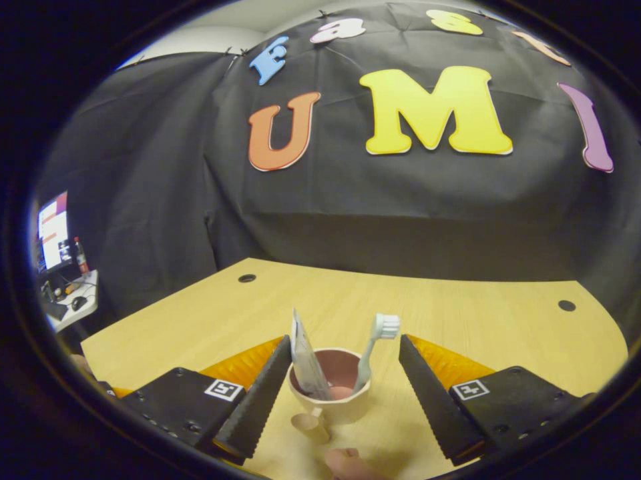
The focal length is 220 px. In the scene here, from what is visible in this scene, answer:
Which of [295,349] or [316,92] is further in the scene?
[316,92]

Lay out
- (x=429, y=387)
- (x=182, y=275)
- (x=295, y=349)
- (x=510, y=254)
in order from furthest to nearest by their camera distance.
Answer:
(x=182, y=275) > (x=510, y=254) > (x=295, y=349) > (x=429, y=387)

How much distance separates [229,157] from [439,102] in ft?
2.58

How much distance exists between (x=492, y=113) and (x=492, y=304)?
502 mm

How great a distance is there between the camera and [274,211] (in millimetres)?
694

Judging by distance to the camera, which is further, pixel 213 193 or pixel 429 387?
pixel 213 193

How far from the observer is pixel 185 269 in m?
0.83

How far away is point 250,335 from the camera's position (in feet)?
1.10

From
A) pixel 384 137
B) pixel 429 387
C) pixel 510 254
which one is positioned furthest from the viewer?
pixel 384 137

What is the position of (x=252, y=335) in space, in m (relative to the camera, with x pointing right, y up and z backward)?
(-0.125, -0.188, -0.334)

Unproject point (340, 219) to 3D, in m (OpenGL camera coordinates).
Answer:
(0.053, 0.064, -0.571)

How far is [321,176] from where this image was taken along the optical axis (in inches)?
23.08

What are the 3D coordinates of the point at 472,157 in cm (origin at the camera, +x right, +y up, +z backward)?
(33.3, 21.8, -36.4)

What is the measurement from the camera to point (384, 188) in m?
0.50

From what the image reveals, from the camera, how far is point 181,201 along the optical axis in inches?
32.11

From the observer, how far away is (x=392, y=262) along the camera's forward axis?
539 millimetres

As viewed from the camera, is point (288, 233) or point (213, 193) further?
point (213, 193)

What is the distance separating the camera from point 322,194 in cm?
59.3

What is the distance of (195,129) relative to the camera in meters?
0.81

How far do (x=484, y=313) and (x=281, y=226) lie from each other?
0.62 metres

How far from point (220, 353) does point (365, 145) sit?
0.61 metres

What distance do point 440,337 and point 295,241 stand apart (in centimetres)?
51.7

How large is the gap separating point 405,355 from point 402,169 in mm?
472
